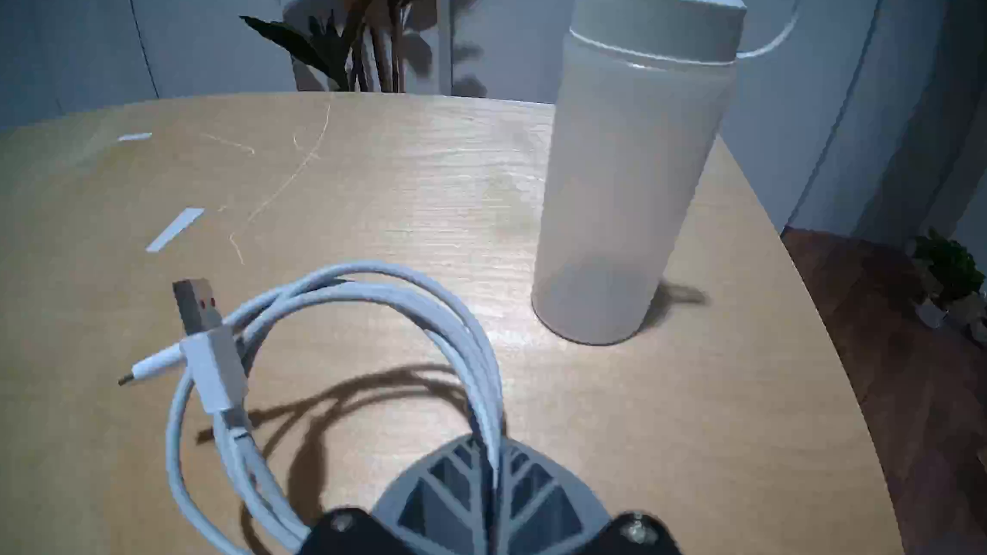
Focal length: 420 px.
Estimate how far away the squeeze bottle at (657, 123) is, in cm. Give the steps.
Actual size ≈ 4.7 cm
Edge pixels: (555, 108), (716, 132)
Apparent size = sqrt((716 - 555)^2 + (132 - 108)^2) = 163 px
Distance = focal length * actual size / apparent size = 420 * 4.7 / 163 = 12.1 cm
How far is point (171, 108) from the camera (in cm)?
38.4
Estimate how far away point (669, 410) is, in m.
0.153
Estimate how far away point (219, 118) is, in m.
0.352
